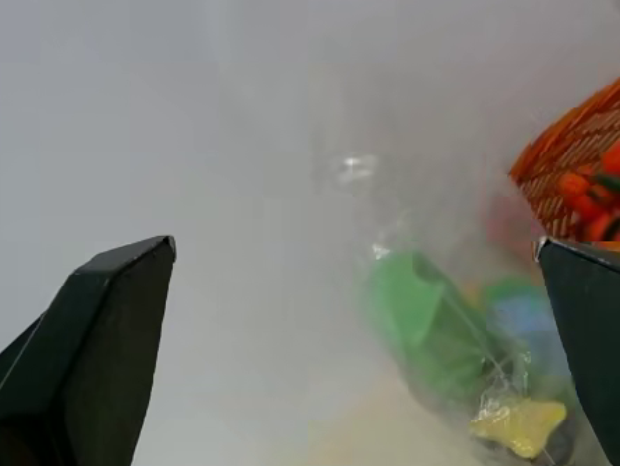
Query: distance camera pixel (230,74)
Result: About 0.479 m
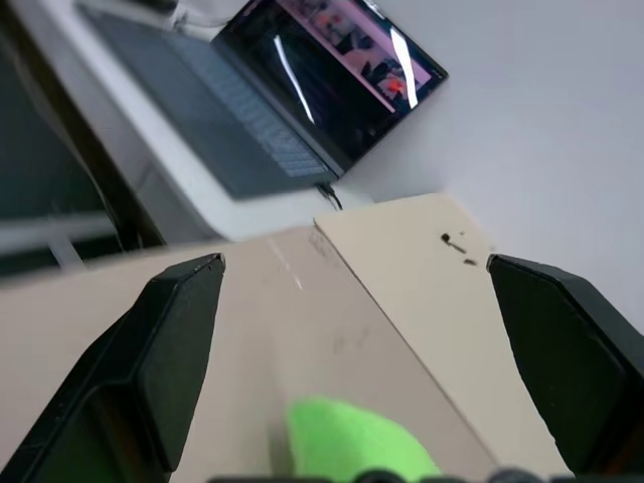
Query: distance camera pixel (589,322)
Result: About 0.067 m
